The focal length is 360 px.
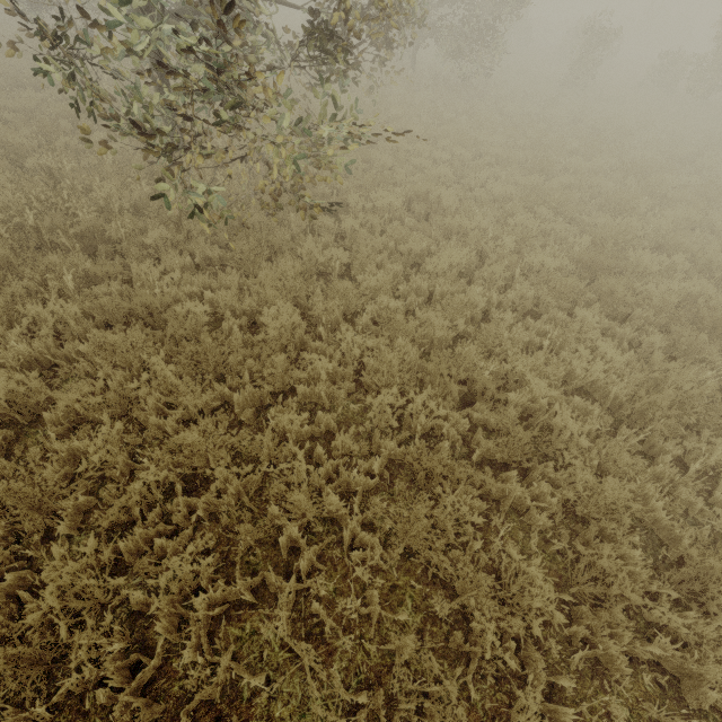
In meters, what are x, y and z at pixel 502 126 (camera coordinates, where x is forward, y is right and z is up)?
(13.52, 5.30, 8.76)

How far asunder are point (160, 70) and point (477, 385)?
5620 mm

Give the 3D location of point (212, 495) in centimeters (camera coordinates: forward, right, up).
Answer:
(347, -143, -130)

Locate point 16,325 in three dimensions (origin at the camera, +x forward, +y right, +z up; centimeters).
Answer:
(454, -433, 45)

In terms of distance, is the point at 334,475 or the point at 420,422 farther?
the point at 420,422

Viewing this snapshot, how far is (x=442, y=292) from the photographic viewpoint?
6031 mm

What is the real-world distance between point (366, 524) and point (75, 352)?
14.0 ft

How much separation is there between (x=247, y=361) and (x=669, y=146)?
1712 centimetres

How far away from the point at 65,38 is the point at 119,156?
14.6 feet

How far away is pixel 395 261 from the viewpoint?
22.1ft

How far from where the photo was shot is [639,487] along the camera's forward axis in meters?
3.93

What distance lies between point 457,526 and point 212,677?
246 centimetres

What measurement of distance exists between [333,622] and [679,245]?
946cm

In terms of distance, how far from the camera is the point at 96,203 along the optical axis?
6781 mm

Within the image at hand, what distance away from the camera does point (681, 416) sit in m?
4.71

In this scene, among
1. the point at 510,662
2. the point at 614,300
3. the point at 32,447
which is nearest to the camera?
the point at 510,662

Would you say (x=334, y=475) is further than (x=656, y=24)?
No

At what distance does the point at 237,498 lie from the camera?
3.68 m

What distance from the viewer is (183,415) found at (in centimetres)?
425

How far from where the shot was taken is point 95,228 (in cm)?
618

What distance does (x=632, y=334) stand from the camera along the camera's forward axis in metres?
5.63

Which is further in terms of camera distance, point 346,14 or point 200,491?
point 346,14

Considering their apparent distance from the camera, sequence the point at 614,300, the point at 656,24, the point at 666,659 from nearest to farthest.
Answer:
the point at 666,659
the point at 614,300
the point at 656,24
